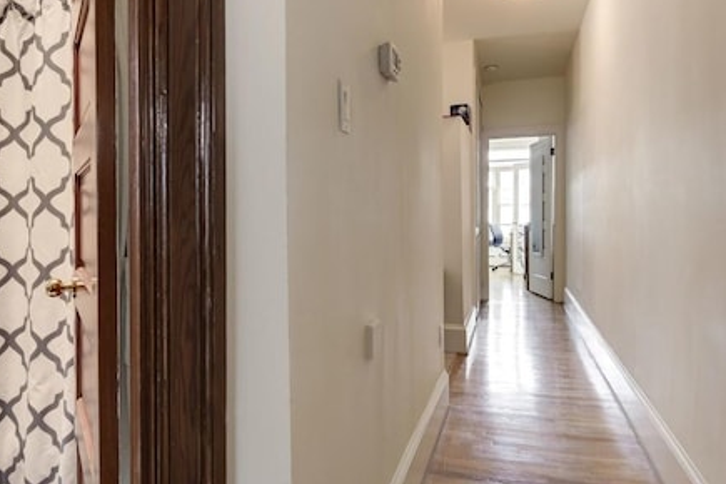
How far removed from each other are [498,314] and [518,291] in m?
2.13

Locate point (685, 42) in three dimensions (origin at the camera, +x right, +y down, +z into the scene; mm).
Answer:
(1158, -729, 2055)

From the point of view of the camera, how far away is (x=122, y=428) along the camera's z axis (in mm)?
1106

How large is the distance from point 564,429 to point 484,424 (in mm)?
378

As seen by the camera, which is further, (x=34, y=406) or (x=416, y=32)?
(x=416, y=32)

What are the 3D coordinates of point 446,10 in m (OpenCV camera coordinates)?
(0.67, -1.90, 4.40)

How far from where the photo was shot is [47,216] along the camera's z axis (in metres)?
1.72

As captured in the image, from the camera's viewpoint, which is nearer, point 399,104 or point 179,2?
point 179,2

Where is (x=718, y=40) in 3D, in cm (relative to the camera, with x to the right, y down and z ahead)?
(108, -62, 175)

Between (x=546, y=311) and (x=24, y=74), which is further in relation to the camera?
(x=546, y=311)

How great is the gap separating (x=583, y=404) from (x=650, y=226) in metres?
1.10

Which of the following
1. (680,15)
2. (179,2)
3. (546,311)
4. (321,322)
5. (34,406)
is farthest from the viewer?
(546,311)

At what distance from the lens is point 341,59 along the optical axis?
3.92 feet

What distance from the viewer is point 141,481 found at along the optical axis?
86 cm

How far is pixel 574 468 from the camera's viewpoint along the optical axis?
2.37m

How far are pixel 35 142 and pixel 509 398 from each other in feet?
9.07

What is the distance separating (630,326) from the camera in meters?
3.05

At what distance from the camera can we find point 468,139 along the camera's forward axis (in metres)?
4.76

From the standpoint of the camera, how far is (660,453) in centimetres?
231

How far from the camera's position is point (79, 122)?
1236mm

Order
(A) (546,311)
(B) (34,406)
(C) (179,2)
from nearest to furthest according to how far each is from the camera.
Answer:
(C) (179,2), (B) (34,406), (A) (546,311)

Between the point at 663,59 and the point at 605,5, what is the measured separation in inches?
62.0

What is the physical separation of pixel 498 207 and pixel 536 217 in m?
7.19
